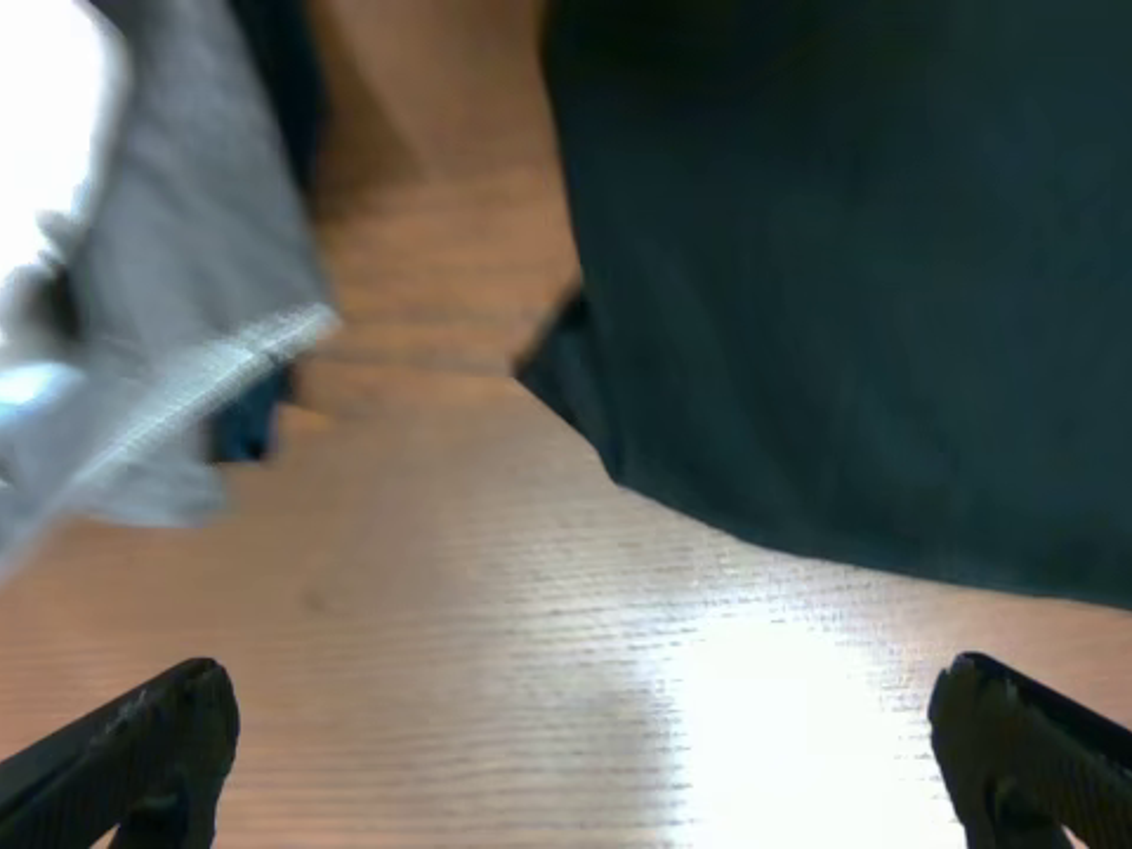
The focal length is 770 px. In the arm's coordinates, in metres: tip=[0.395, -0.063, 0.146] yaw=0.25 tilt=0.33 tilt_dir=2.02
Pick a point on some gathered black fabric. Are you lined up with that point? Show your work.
Gathered black fabric: at (939, 345)
Going straight down, the gripper lands at: (614, 466)
Gap right in the image ≈ 0.099 m
Gap up in the image ≈ 0.040 m
Image right, in the arm's axes = (cos(yaw), sin(yaw)) = (cos(0.25), sin(0.25)) = (0.969, 0.247)
Image up, in the arm's axes = (-sin(yaw), cos(yaw)) = (-0.247, 0.969)
Move = gap right · image right + gap up · image up = 0.099 · (0.969, 0.247) + 0.040 · (-0.247, 0.969) = (0.086, 0.063) m
Target = tip + move = (0.395, -0.063) + (0.086, 0.063) = (0.481, 0.000) m
Distance to move = √(0.086² + 0.063²) = 0.107 m
Lined up (within 0.02 m)? 0.107 ≥ 0.02, so no
